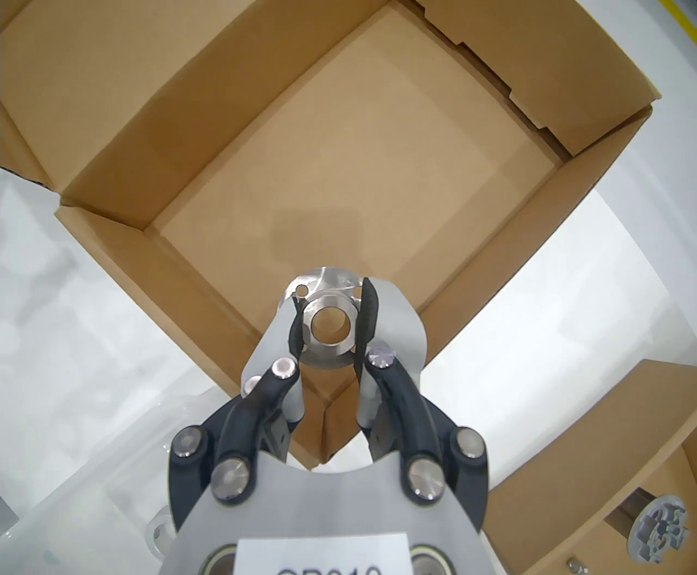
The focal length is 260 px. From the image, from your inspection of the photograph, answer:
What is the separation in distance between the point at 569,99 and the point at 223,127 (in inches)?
9.59

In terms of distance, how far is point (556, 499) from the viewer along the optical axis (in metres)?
0.173

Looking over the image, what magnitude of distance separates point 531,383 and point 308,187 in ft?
0.794

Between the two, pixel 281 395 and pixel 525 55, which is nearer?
pixel 281 395

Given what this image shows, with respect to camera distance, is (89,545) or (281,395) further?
(89,545)

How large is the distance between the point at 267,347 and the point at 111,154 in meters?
0.149

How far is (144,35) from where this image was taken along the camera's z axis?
0.145 meters

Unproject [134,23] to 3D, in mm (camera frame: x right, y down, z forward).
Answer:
(-133, -171, 147)

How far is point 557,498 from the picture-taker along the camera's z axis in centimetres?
17.3

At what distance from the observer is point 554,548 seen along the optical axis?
14.7cm

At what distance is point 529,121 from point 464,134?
0.057m

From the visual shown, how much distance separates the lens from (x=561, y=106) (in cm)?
16.9

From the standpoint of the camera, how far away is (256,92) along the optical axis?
0.179 meters

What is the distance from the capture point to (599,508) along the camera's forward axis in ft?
0.486

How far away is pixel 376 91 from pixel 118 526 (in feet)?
1.398

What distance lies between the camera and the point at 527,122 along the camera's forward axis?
20.2 centimetres

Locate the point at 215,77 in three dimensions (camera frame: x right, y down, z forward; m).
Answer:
(-0.076, -0.128, 0.150)

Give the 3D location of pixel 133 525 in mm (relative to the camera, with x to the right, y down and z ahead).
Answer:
(-177, 202, 206)

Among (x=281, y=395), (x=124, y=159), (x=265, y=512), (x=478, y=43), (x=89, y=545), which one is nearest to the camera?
(x=265, y=512)

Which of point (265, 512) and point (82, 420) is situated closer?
point (265, 512)

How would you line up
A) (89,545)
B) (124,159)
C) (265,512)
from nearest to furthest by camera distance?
1. (265,512)
2. (124,159)
3. (89,545)

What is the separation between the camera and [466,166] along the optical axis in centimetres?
20.4

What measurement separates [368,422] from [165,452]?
8.26 inches
